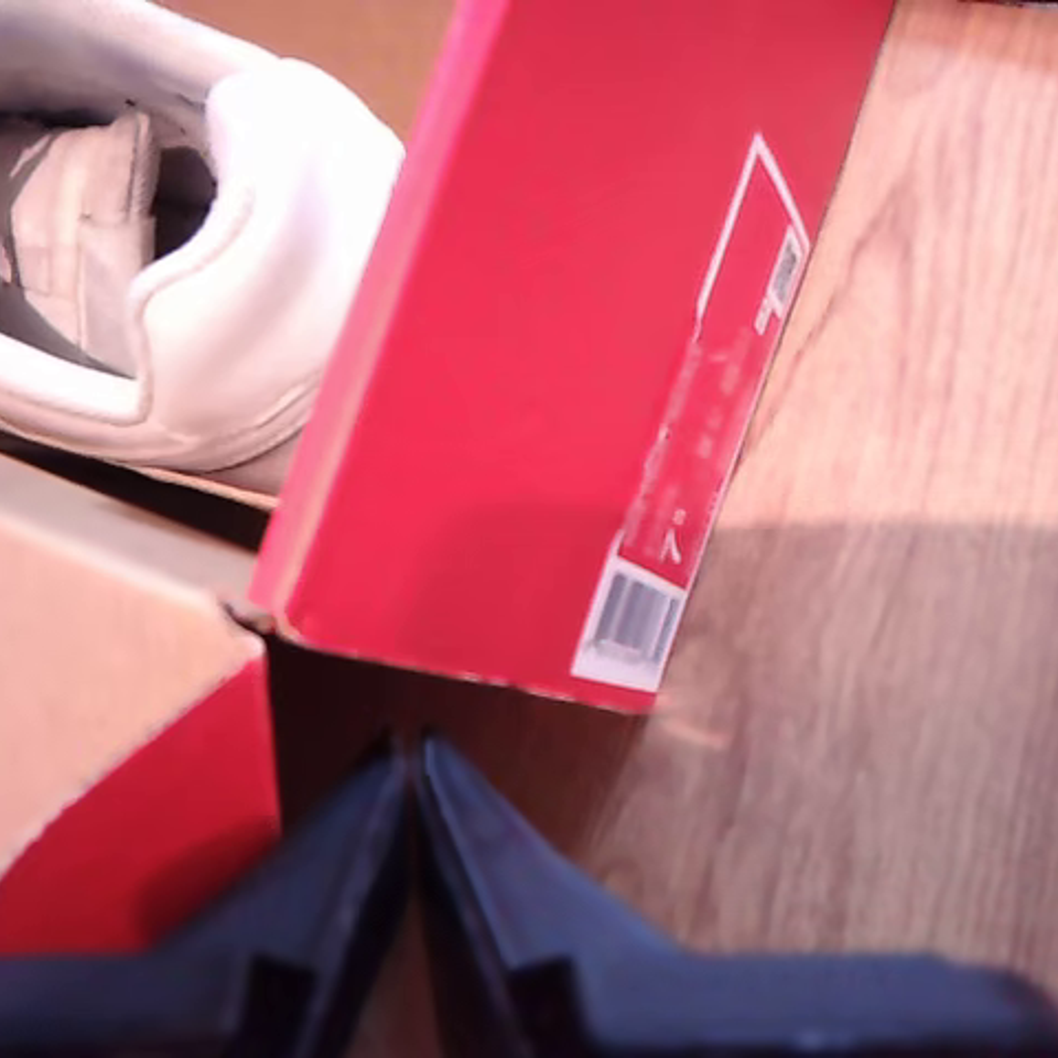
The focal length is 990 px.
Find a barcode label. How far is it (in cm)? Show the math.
Location: (635, 611)
Edges: (612, 684), (647, 573)
Size in pixels = √((647 - 612)² + (684 - 573)²) = 116 px
Real size ≈ 1.9 cm
Distance = focal length · real size / size in pixels = 990 · 1.9 / 116 = 16.2 cm
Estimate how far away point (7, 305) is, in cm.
24.7
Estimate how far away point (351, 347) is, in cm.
9.5
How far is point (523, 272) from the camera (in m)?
0.108
